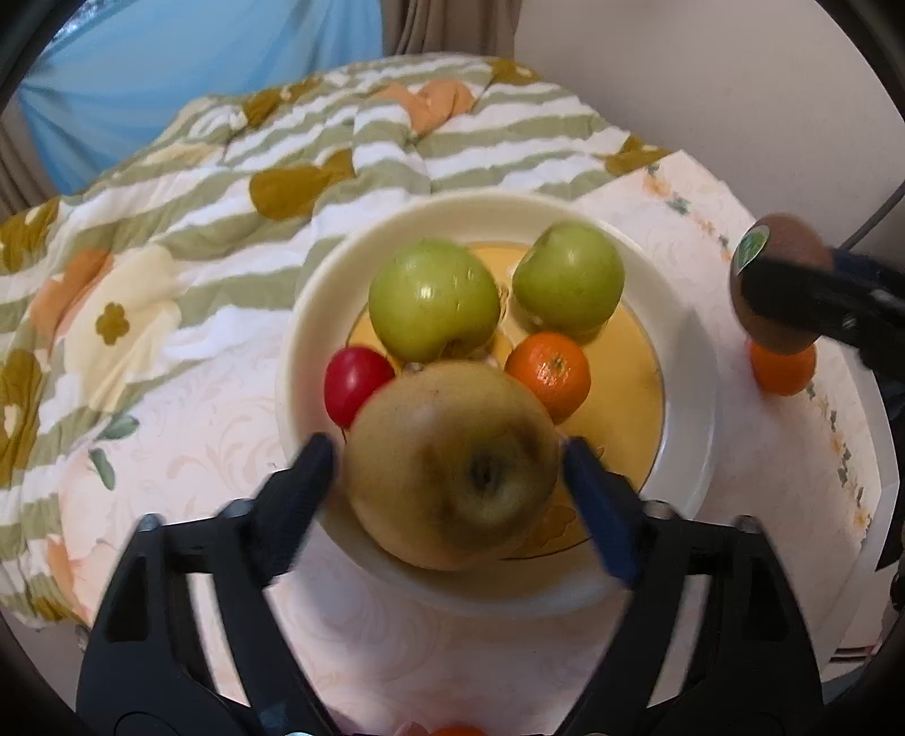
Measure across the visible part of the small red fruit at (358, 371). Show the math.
Real size ~ 3.1 cm
Endpoints: (325, 409), (377, 351)
Size in the image = sqrt((377 - 325)**2 + (409 - 351)**2) = 78 px
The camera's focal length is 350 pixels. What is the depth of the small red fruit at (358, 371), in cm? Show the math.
Depth = focal length * real size / size in the image = 350 * 3.1 / 78 = 13.9 cm
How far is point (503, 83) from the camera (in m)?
0.697
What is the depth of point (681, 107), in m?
0.553
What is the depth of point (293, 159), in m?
0.536
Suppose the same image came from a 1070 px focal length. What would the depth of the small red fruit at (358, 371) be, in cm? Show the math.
Depth = focal length * real size / size in the image = 1070 * 3.1 / 78 = 42.5 cm
